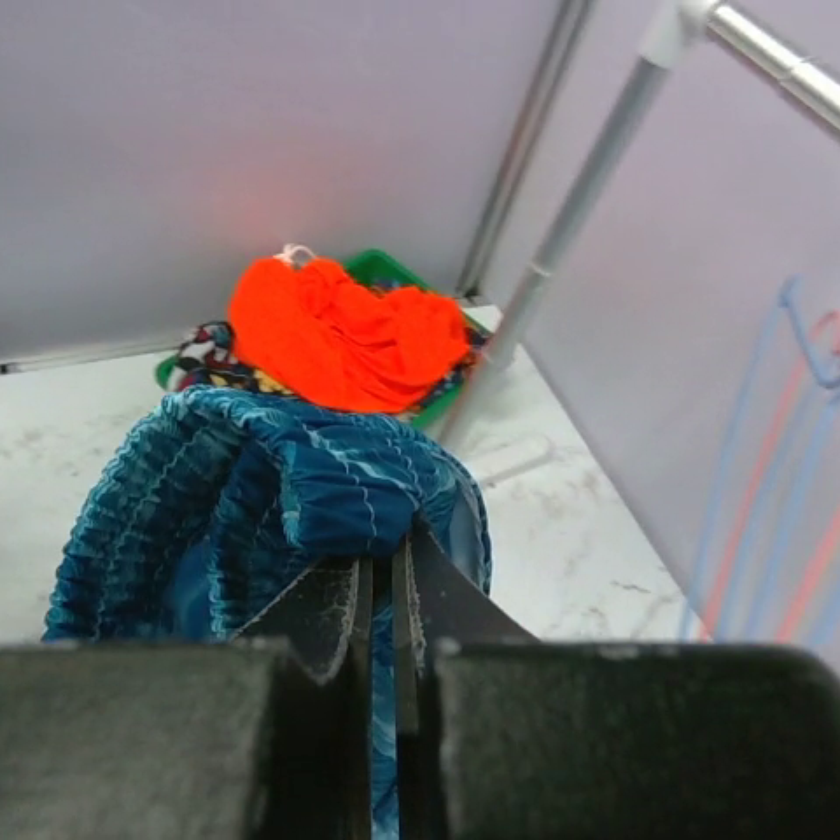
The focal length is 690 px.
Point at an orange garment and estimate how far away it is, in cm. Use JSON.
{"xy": [354, 349], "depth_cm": 76.6}
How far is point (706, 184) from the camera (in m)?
0.67
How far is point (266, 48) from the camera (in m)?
0.67
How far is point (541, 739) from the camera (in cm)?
3.1
